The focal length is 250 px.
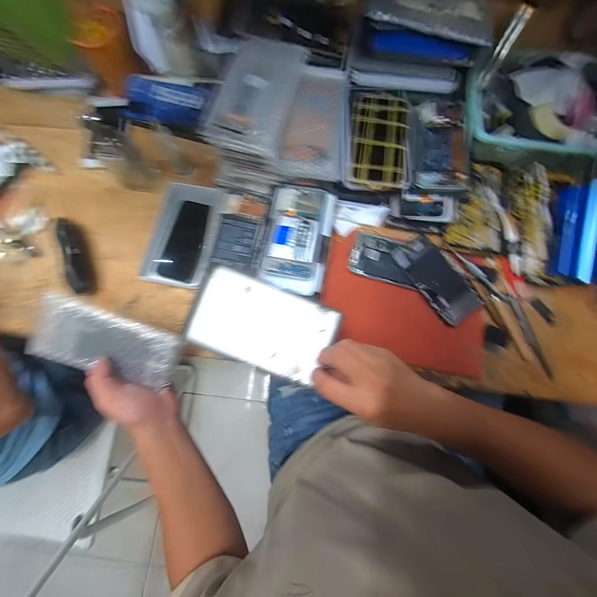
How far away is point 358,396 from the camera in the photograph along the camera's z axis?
0.826 feet

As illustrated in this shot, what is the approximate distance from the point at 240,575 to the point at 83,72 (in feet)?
2.578

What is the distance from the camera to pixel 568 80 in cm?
38.0

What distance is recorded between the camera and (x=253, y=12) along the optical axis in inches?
14.37

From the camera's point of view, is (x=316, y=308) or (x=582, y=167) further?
(x=582, y=167)

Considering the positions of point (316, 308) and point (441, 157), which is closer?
point (316, 308)

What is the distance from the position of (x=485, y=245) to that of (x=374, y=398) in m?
0.346

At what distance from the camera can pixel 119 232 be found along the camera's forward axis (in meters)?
0.432

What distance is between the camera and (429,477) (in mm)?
309

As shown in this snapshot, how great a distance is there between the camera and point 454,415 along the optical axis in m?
0.288

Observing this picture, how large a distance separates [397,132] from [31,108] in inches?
26.12

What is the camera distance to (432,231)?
0.426m

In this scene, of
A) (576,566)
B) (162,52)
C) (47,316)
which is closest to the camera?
(576,566)

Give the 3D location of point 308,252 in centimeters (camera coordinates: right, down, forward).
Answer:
(1.4, -6.8, 37.8)

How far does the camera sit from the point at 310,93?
1.226 feet

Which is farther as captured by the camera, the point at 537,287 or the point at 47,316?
the point at 537,287

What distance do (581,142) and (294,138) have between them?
42.6 centimetres

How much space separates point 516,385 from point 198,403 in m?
1.010

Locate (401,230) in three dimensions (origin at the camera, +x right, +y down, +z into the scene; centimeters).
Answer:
(17.2, -11.3, 42.6)

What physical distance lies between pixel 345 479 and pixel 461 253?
1.207 feet

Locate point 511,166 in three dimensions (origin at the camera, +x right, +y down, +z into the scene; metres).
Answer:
(0.357, -0.222, 0.428)

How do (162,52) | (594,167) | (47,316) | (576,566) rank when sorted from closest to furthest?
(576,566) → (47,316) → (594,167) → (162,52)

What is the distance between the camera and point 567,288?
388mm
